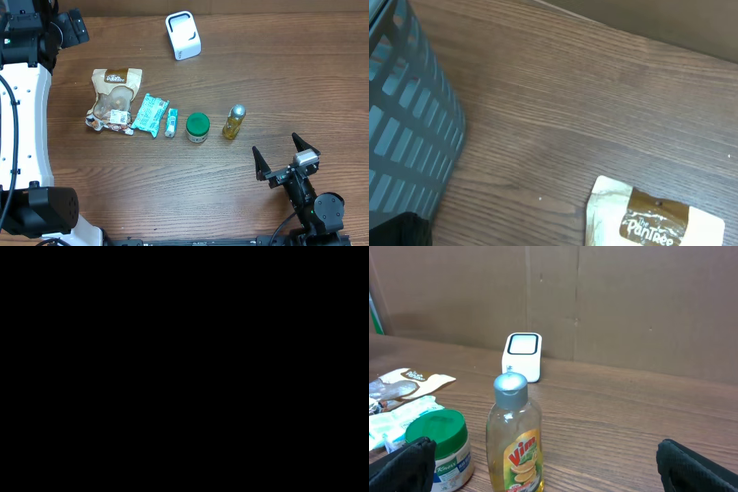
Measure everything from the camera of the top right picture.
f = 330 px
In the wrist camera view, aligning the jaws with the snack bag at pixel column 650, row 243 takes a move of 7 centimeters to the right and 21 centimeters down.
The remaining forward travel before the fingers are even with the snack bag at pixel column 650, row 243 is 19 centimeters.
